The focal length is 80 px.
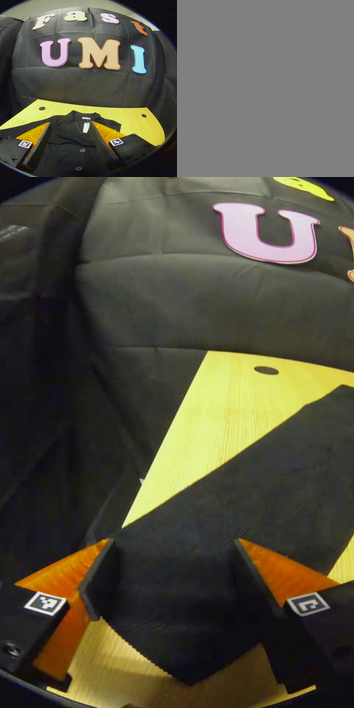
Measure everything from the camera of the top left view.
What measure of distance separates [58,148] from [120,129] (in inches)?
14.69

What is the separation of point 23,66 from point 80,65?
0.601 metres

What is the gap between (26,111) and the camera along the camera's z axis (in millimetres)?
454

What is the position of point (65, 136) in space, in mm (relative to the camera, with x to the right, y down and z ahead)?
(-95, 256, 305)

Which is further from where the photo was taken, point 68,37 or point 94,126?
point 68,37

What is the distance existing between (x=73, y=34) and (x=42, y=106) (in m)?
0.764

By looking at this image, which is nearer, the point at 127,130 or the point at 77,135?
the point at 77,135

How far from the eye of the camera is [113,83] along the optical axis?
68.0 cm

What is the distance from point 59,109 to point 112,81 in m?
0.503

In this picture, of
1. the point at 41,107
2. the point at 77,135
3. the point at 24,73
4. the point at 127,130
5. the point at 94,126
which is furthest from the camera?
the point at 24,73

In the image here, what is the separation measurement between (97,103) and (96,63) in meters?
0.400

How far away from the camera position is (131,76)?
2.158ft

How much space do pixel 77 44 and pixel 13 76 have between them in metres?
0.840

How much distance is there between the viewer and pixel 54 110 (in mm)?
552

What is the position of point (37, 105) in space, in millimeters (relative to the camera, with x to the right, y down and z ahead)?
(-429, 163, 573)

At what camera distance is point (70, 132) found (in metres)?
0.344

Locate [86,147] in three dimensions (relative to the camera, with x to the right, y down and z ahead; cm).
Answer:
(1.2, 28.9, 27.0)

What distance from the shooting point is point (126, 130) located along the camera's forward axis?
40.2 centimetres

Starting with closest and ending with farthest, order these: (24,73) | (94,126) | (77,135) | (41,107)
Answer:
(94,126) < (77,135) < (41,107) < (24,73)

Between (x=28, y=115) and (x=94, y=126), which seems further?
(x=28, y=115)

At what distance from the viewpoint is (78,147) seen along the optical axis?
263 mm

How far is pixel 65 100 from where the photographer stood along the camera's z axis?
72.6 cm

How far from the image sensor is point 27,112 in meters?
0.447
